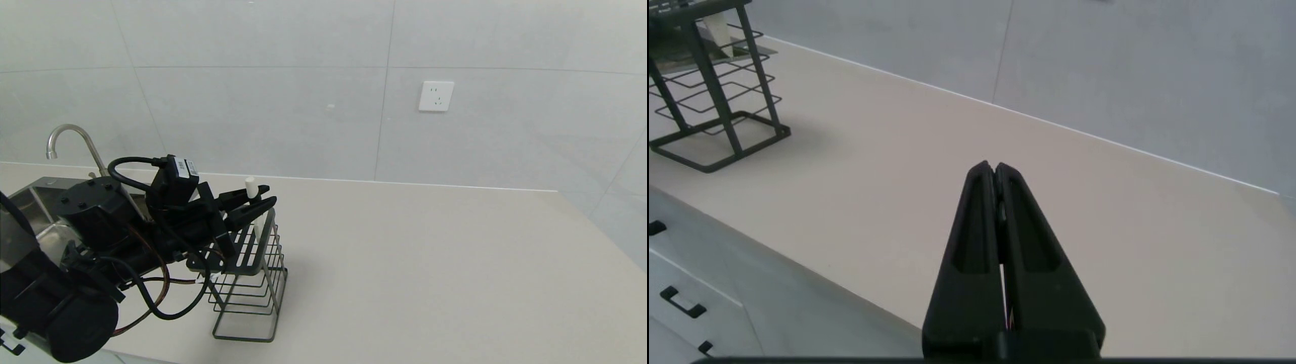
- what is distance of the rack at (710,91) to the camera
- It's 16.7 in away.
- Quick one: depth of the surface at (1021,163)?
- It's about 22.4 in away.
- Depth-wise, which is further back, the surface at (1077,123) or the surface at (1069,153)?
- The surface at (1077,123), by depth.
